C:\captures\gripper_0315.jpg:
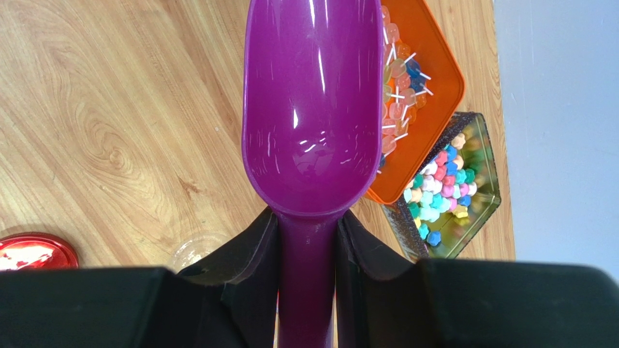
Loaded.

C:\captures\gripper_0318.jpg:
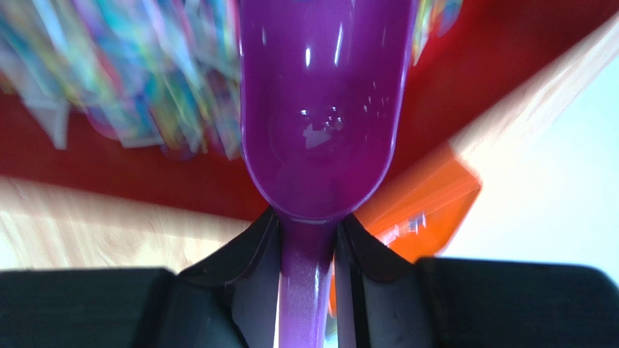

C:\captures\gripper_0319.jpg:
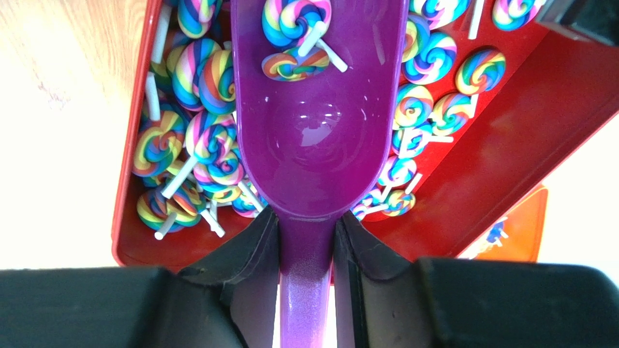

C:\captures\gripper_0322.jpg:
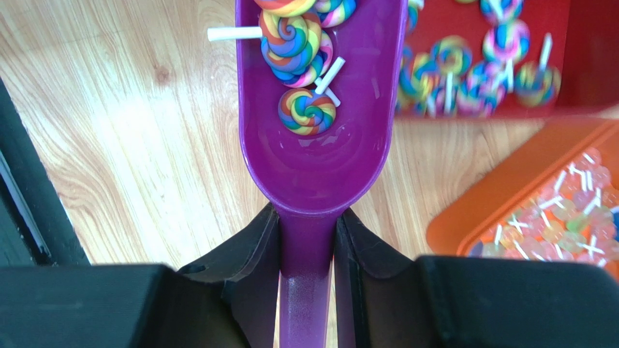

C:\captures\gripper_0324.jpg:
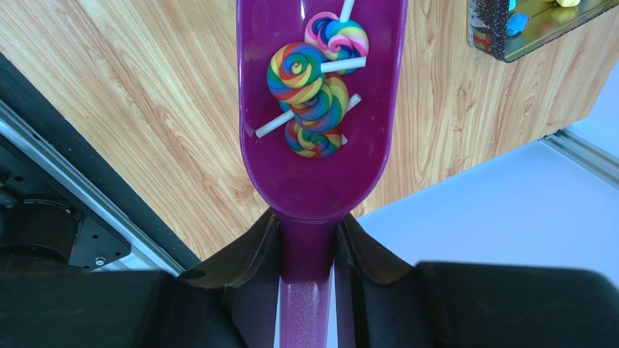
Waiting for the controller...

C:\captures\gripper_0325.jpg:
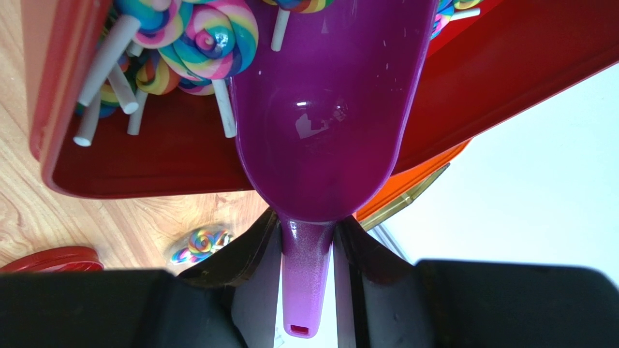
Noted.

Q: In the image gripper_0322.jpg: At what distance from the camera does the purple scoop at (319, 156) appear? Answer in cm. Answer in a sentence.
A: From the lens, the purple scoop at (319, 156) is about 11.8 centimeters away.
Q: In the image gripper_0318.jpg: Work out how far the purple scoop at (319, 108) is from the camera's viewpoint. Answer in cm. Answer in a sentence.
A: The purple scoop at (319, 108) has a depth from the camera of 11.1 centimeters.
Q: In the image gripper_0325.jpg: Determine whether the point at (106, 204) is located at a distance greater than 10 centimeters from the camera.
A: Yes
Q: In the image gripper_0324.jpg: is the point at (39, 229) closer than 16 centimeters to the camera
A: No
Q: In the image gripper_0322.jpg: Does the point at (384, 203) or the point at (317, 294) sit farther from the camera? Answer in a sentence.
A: Between the point at (384, 203) and the point at (317, 294), the greater distance from the camera belongs to the point at (384, 203).
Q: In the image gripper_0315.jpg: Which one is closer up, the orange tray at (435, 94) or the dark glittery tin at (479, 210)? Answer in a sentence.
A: Comparing the orange tray at (435, 94) and the dark glittery tin at (479, 210), the smaller distance from the camera belongs to the orange tray.
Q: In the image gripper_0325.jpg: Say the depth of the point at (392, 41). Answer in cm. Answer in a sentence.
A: The point at (392, 41) lies at roughly 10.3 centimeters from the camera.
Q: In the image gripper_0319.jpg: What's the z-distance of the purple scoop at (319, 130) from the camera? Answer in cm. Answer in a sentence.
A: The picture puts the purple scoop at (319, 130) at a depth of 11.2 centimeters.
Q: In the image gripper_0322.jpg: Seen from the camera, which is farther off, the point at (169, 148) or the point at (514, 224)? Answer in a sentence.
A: As for the point at (169, 148) and the point at (514, 224), the farther away is the point at (514, 224).
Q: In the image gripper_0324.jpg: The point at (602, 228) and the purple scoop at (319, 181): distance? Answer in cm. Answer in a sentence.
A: The point at (602, 228) and the purple scoop at (319, 181) are 59.3 centimeters apart.
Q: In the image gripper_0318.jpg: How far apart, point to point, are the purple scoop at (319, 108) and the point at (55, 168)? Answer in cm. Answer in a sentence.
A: distance from the purple scoop at (319, 108) to the point at (55, 168) is roughly 14.2 centimeters
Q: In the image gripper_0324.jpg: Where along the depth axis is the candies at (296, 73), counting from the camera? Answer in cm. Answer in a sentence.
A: The candies at (296, 73) appear at a camera distance of 11.1 centimeters.
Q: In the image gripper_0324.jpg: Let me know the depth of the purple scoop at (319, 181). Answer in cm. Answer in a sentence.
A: The distance from the camera to the purple scoop at (319, 181) is 12.0 centimeters.
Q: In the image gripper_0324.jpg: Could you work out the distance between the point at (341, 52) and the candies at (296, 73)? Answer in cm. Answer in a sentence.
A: Taking depth into account, the point at (341, 52) and the candies at (296, 73) are 1.8 centimeters apart.
